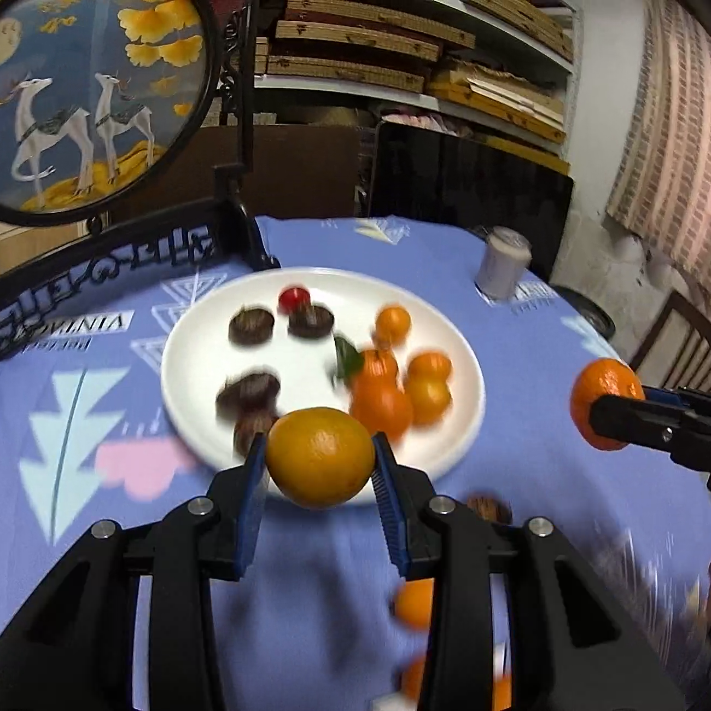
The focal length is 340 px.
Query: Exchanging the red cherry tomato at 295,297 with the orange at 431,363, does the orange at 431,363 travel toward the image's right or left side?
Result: left
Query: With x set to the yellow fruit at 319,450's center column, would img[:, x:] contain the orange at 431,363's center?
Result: yes
